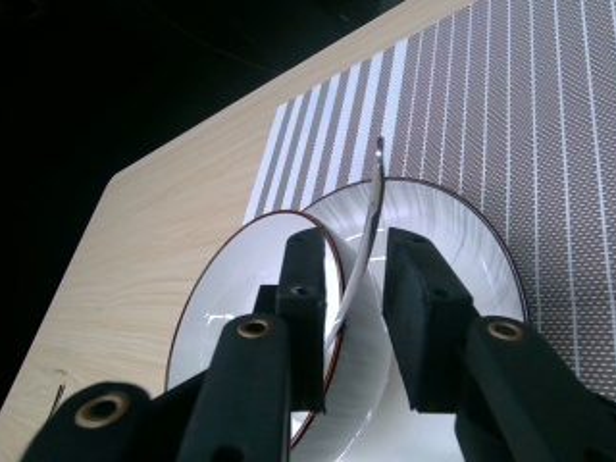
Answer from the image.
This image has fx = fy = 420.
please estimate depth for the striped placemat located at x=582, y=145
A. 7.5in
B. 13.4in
A.

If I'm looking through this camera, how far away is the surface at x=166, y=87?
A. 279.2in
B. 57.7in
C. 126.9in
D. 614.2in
B.

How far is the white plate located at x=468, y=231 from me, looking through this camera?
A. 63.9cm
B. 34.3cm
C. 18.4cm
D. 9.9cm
C.

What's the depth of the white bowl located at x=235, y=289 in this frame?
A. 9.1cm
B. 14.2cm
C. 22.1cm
C.

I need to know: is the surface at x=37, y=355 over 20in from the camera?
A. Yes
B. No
A.

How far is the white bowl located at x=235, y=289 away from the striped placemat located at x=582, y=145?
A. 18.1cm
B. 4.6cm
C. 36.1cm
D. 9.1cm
A.

